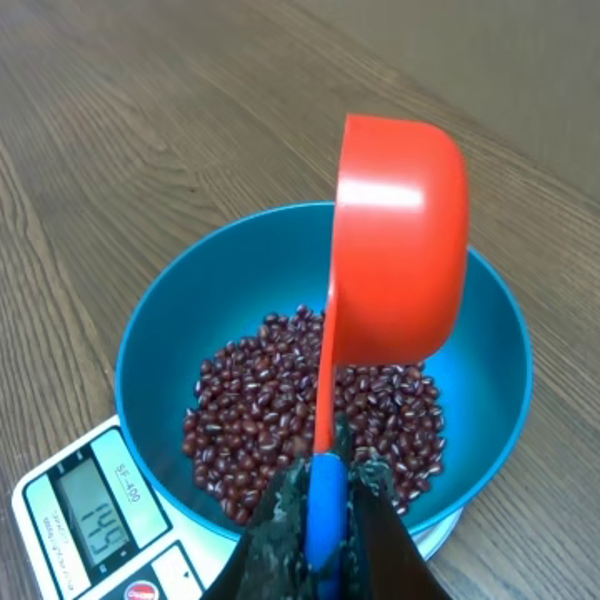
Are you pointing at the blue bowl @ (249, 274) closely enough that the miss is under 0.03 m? No
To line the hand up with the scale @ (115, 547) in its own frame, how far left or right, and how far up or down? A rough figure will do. Left by 0.11 m; down by 0.14 m
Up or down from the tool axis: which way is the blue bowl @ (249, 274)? Down
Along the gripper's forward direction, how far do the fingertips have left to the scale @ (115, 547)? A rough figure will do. ~0.11 m
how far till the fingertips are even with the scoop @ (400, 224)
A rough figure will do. ~0.03 m
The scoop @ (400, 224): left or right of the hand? Right
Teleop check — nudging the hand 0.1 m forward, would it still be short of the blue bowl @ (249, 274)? Yes
